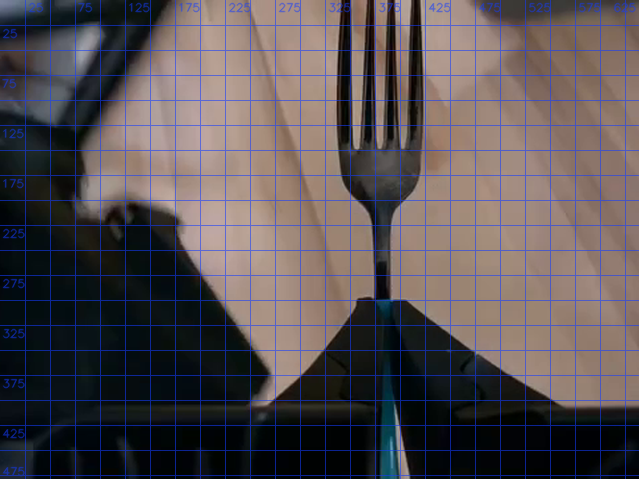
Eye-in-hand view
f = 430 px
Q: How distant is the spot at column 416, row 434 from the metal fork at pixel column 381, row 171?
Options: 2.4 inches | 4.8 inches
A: 2.4 inches
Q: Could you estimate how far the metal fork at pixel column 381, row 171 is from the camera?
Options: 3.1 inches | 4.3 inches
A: 4.3 inches
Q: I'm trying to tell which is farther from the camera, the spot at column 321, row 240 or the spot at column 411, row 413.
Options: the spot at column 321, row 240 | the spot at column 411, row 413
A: the spot at column 321, row 240
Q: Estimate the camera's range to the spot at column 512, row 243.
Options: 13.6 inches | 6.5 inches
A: 6.5 inches
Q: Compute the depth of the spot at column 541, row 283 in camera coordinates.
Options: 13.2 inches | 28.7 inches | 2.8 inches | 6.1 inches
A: 6.1 inches
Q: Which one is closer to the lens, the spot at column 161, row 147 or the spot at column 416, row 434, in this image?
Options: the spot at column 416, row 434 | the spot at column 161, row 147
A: the spot at column 416, row 434
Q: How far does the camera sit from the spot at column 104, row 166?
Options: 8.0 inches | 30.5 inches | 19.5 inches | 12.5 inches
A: 19.5 inches
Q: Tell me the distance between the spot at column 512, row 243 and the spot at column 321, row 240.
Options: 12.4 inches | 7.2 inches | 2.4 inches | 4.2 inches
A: 4.2 inches
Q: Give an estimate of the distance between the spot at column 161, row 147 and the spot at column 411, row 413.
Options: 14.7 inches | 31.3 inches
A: 14.7 inches
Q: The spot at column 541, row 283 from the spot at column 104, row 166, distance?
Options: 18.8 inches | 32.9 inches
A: 18.8 inches
